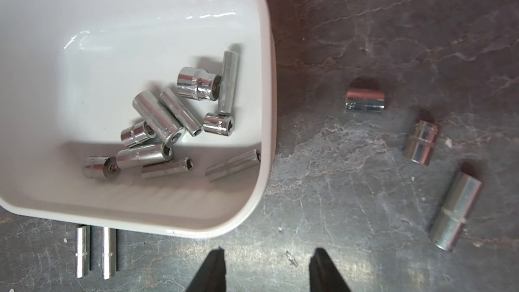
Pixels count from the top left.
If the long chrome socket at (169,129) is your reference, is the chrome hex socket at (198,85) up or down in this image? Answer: up
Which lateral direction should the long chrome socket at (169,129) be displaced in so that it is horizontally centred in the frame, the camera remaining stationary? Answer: right
